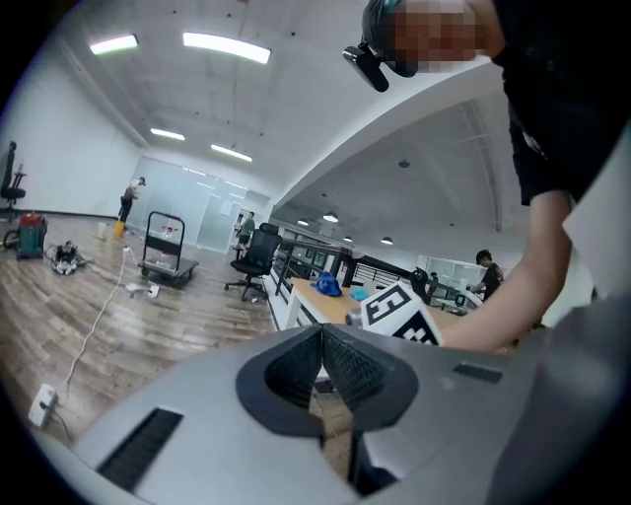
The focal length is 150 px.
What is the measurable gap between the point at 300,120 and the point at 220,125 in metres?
2.531

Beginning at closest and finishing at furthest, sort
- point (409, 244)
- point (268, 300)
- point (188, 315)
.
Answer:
point (188, 315) < point (268, 300) < point (409, 244)

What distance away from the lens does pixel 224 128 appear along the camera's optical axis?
124.84 inches

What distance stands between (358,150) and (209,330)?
2.412 m

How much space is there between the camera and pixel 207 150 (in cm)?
382.8

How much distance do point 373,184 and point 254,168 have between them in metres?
4.162

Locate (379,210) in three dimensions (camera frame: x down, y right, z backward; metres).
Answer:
(-1.484, 2.313, -5.239)

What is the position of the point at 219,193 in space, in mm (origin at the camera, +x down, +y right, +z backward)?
(-1908, -3332, -4314)

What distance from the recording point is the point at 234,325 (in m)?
1.270

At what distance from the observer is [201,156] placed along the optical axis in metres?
3.788

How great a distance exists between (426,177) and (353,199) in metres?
2.643

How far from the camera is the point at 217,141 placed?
374.2 cm

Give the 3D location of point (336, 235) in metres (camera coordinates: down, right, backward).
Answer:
(-0.800, 1.038, -7.957)

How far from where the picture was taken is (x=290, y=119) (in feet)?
8.854

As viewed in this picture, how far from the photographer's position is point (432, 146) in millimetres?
2021

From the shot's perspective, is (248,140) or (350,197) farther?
(350,197)

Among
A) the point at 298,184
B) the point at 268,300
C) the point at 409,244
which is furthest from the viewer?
the point at 409,244

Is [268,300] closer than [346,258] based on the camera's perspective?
No

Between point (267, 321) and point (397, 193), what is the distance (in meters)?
4.501

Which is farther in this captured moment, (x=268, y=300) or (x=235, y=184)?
(x=235, y=184)

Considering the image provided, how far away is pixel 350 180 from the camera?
4081 mm

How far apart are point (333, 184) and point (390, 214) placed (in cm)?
243.3

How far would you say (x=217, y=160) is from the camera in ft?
13.457
